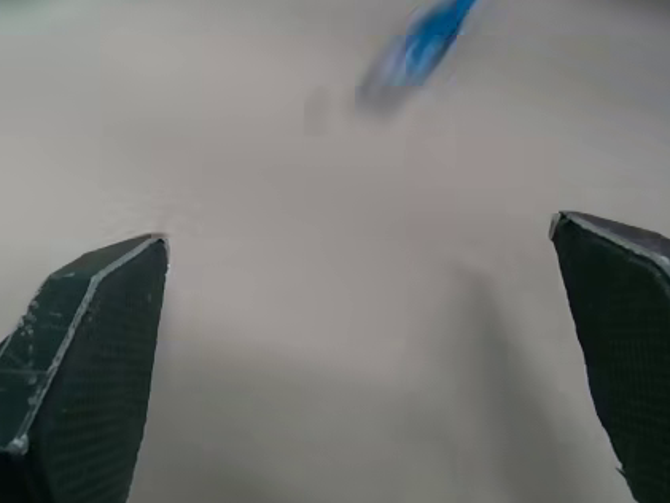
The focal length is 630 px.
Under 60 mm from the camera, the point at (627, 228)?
No
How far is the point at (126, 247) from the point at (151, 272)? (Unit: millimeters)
Approx. 6 mm
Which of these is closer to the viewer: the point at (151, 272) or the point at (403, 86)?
The point at (151, 272)
